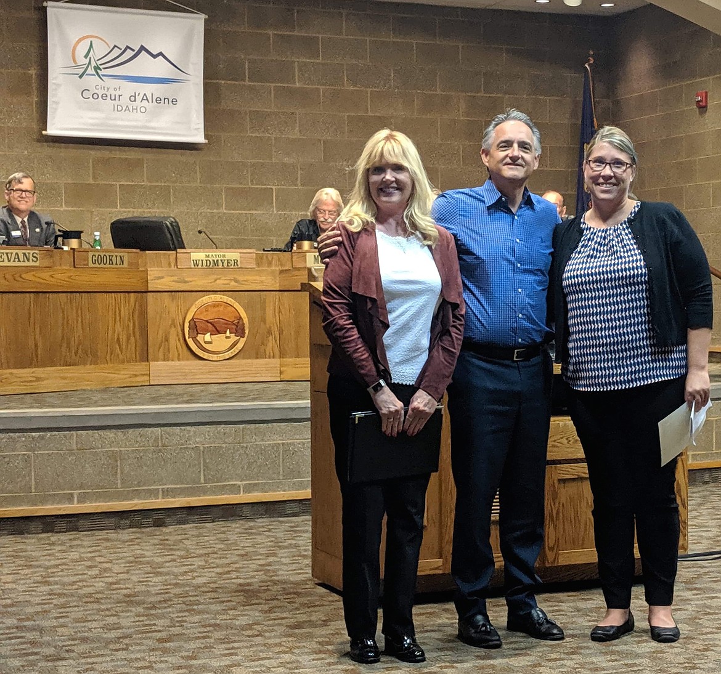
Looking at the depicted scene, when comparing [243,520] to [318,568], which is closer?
[318,568]

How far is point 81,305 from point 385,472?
423 centimetres

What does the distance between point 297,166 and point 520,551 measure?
7487 mm

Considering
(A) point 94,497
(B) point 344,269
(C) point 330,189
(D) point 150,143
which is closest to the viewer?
(B) point 344,269

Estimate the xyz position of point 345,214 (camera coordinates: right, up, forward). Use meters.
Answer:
(-0.04, 0.33, 2.83)

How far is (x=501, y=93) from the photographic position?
35.2ft

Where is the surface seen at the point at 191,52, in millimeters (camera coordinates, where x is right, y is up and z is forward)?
(-1510, 2547, 9523)

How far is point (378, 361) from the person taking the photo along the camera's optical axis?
2729 millimetres

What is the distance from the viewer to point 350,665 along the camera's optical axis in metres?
2.79

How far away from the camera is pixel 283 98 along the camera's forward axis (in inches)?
394

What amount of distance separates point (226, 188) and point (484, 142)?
705cm

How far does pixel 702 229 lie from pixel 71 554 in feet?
23.5

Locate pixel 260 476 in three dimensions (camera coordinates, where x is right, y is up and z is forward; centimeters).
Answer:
(-48, -67, 511)

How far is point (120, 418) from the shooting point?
490 centimetres

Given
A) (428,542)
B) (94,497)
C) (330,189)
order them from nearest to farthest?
(428,542) → (94,497) → (330,189)

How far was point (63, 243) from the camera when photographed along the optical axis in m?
7.27

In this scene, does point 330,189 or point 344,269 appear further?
point 330,189

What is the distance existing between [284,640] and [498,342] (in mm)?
1056

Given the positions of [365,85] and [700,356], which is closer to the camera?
[700,356]

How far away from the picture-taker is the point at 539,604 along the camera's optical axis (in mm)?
3496

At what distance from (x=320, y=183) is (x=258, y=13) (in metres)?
1.67

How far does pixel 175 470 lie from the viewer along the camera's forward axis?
4.97m

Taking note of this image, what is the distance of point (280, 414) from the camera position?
5141 millimetres
